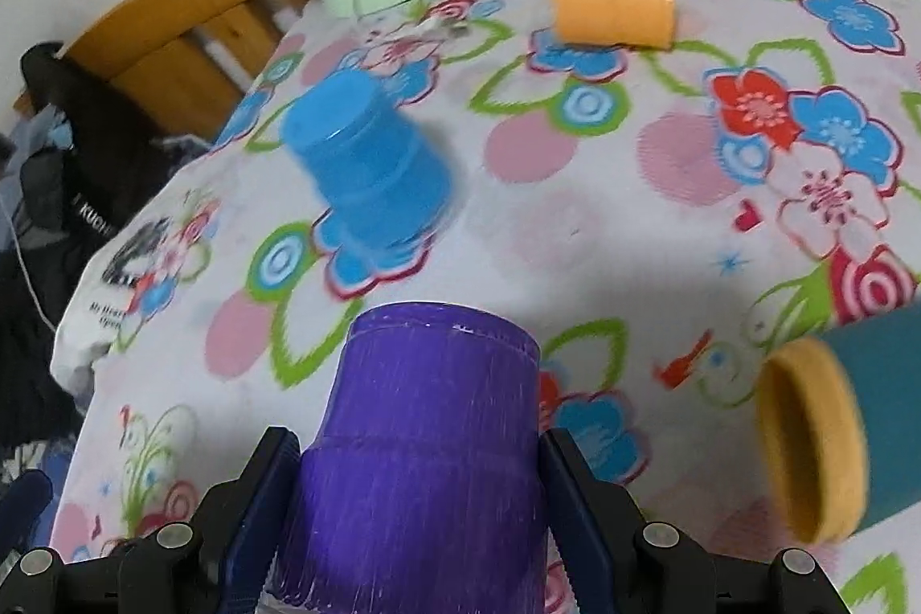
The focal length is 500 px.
Prompt: Does the purple cup at (x=418, y=507) fail to be farther from the camera than the blue cup at (x=369, y=159)?
Response: yes

Prompt: After turning the picture upside down, would the purple cup at (x=418, y=507) end up nearer the bottom edge than the blue cup at (x=369, y=159)?
Response: no

Prompt: With one ping from a sonar on the camera, would it pick up the echo off the purple cup at (x=418, y=507) before the one off the blue cup at (x=369, y=159)?
Response: yes

